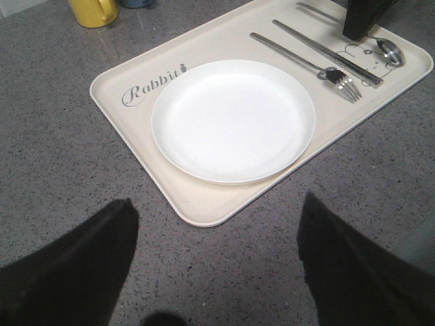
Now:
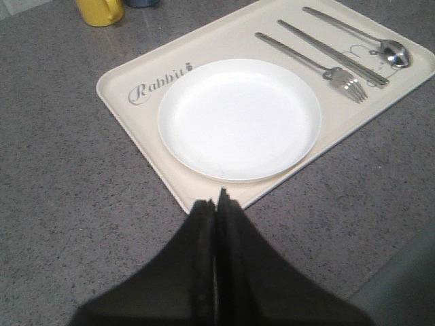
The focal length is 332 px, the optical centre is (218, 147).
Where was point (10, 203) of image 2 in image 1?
[3, 208]
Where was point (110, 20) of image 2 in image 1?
[104, 21]
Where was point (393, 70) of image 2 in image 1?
[388, 69]
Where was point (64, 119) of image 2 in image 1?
[57, 122]
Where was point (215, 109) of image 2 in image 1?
[208, 110]
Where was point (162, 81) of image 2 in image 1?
[156, 82]
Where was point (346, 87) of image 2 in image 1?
[340, 87]
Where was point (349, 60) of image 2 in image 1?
[344, 59]
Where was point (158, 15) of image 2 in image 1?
[153, 15]
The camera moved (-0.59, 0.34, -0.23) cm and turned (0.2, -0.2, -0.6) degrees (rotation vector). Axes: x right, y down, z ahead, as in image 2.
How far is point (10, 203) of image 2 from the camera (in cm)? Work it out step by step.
Match in image 1: (3, 208)
Lens distortion: small
With the camera's turn undone = (3, 208) rotated by (-0.2, 0.2, 0.6) degrees = (4, 207)
Disparity in x = 4 − 10 = -6 px, too small to triangulate
Depth by eye ≈ 35.0 cm
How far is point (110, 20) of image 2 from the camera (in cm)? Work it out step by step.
Match in image 1: (104, 21)
Lens distortion: small
With the camera's turn undone = (104, 21) rotated by (-0.2, 0.2, 0.6) degrees = (107, 21)
Disparity in x = 107 − 110 = -3 px, too small to triangulate
Depth by eye ≈ 52.5 cm
